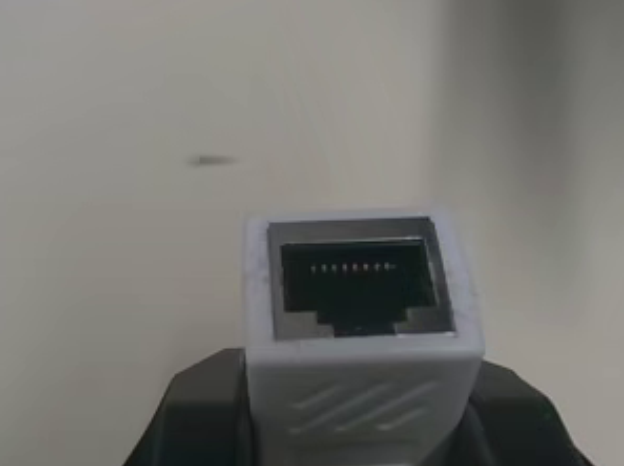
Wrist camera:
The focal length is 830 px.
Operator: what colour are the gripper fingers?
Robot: they're black or very dark grey.
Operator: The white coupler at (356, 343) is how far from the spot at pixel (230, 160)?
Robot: 73 mm.
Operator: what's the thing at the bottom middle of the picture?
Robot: a white ethernet coupler or adapter
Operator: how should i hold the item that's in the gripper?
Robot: grip it by its sides and keep the opening clear
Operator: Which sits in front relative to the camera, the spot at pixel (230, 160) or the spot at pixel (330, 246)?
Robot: The spot at pixel (330, 246).
